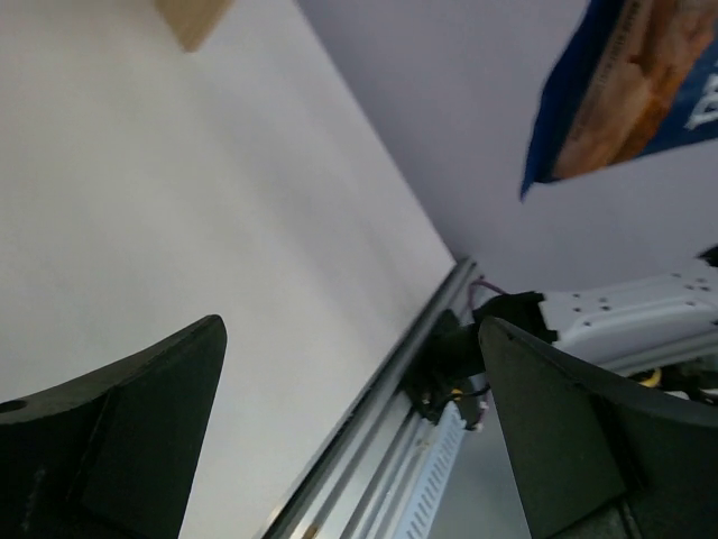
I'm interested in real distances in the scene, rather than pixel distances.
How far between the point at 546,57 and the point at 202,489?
728 millimetres

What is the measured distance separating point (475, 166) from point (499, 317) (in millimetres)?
373

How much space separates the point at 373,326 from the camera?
51.2 cm

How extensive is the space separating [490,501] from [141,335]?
0.464 metres

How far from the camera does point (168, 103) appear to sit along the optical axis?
41.6 centimetres

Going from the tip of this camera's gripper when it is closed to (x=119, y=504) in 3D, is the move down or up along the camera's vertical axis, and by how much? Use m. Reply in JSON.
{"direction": "down", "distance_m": 0.026}

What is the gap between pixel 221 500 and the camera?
11.75 inches

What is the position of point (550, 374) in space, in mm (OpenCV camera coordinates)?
(43, 23, 99)

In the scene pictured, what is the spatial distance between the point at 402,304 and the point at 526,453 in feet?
1.536

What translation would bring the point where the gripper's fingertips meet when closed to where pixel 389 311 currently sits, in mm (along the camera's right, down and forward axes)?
(39, 28, 402)

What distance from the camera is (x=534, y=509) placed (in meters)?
0.107

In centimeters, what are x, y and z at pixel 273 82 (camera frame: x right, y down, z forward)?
(-11.5, -25.1, 57.3)

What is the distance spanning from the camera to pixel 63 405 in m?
0.074

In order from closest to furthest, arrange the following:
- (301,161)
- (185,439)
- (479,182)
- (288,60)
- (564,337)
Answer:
1. (185,439)
2. (564,337)
3. (301,161)
4. (288,60)
5. (479,182)

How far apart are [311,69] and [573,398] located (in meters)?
0.684

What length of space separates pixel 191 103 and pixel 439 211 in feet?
1.694

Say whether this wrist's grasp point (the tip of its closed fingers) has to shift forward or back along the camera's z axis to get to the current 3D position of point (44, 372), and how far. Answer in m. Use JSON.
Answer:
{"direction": "forward", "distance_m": 0.103}

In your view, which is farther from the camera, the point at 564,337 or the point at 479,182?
the point at 479,182

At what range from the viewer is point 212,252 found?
382mm

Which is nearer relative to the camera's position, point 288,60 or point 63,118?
point 63,118

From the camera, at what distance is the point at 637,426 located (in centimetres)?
6.8

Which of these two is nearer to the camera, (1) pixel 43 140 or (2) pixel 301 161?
(1) pixel 43 140

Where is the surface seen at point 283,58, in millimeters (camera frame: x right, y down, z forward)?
(-110, -306, 620)

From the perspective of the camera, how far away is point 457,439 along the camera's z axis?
1.782ft

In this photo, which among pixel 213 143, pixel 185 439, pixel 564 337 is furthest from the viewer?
pixel 564 337

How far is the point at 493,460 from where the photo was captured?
0.589 m

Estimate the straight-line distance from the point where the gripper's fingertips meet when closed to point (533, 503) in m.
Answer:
0.072
